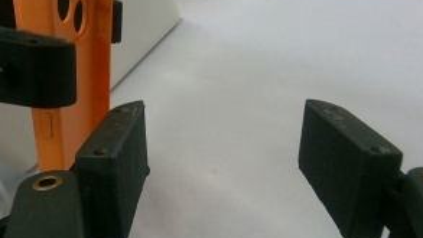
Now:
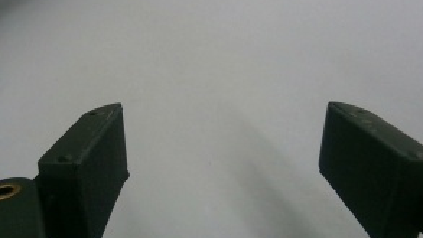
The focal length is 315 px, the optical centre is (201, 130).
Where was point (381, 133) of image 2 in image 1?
on the gripper
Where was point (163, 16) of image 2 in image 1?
out of view
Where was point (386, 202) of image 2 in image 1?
on the gripper
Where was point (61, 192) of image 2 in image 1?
on the gripper
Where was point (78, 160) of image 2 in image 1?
on the gripper
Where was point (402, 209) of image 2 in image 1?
on the gripper
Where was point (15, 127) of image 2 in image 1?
out of view
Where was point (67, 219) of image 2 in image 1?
on the gripper
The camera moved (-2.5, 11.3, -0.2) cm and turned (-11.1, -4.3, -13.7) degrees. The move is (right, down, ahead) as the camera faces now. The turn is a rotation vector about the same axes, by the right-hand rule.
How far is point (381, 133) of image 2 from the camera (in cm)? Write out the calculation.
Match in image 1: it moves with the camera, so can't triangulate
Depth by eye ~ 8.1 cm
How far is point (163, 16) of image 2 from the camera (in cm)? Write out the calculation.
Match in image 1: out of view, so can't triangulate
Depth by eye ~ 25.3 cm
